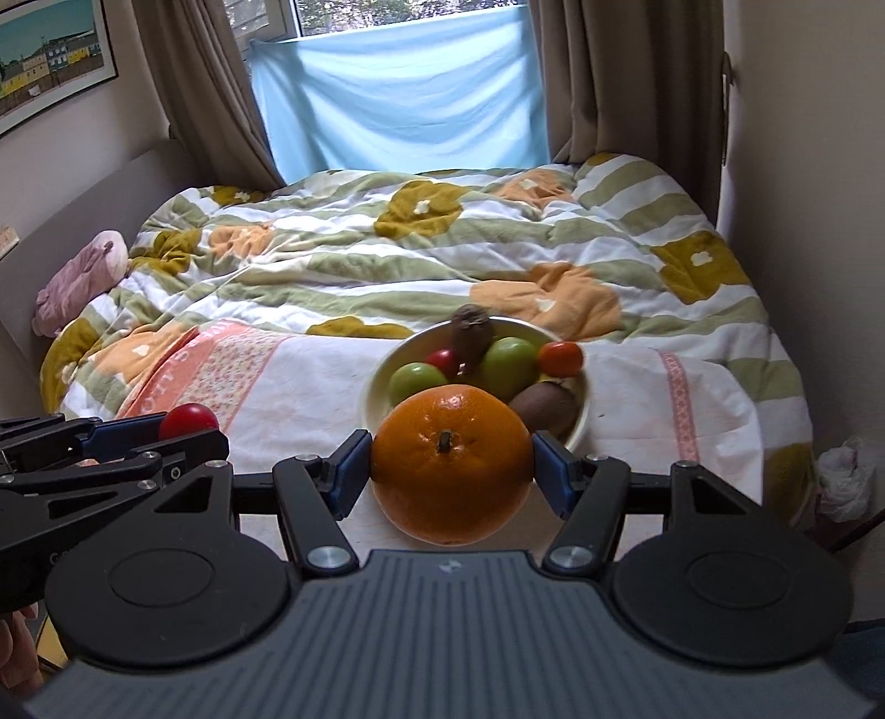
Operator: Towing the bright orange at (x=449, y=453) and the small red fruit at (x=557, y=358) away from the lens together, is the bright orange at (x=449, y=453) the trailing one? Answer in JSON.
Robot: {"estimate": "yes"}
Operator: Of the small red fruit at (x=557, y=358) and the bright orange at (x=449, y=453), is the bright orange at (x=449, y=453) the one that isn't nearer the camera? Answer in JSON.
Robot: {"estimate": "no"}
